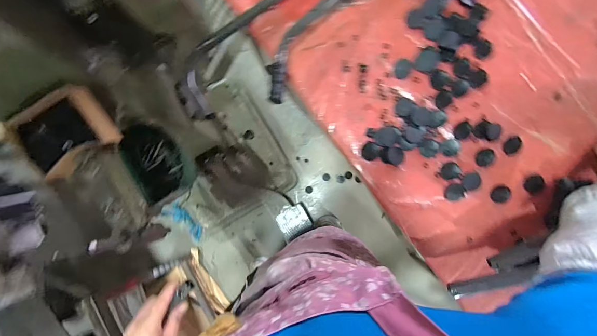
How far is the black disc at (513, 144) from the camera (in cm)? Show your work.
Edge pixels: (502, 146), (522, 146)
True span ~ 3.6 cm
Span in pixels = 522 - 502 = 20 px
Focal length ~ 300 px
Depth = focal length * true span / span in pixels = 300 * 3.6 / 20 = 54.0 cm
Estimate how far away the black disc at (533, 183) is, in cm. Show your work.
Edge pixels: (523, 184), (545, 184)
True span ~ 4.0 cm
Span in pixels = 545 - 523 = 22 px
Depth = focal length * true span / span in pixels = 300 * 4.0 / 22 = 54.5 cm
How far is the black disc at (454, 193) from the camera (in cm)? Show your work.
Edge pixels: (444, 192), (465, 192)
True span ~ 3.9 cm
Span in pixels = 465 - 444 = 21 px
Depth = focal length * true span / span in pixels = 300 * 3.9 / 21 = 55.7 cm
